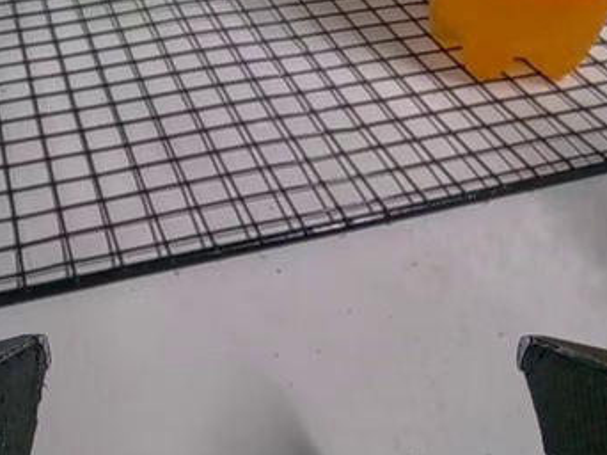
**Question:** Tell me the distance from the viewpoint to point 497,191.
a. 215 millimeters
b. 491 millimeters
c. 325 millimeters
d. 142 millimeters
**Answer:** a

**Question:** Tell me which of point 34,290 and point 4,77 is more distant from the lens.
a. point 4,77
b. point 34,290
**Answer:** a

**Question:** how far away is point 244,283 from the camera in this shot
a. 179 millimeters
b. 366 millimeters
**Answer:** a

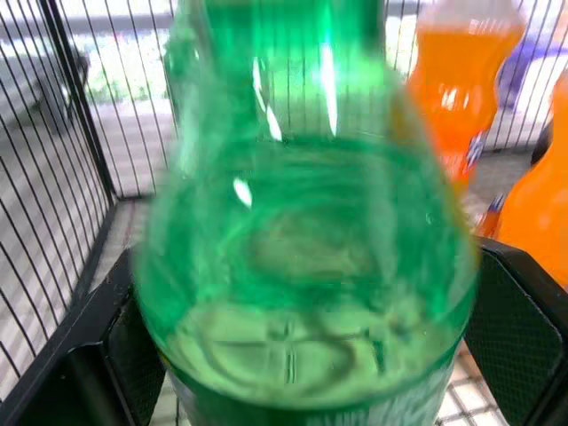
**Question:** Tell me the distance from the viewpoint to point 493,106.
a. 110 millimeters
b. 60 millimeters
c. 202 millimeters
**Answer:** c

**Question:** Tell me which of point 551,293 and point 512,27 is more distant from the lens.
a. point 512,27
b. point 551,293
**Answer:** a

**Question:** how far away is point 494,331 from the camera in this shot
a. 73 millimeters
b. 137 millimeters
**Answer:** a

